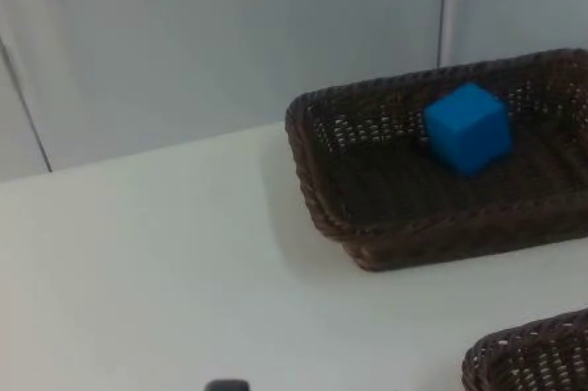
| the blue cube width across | 0.071 m |
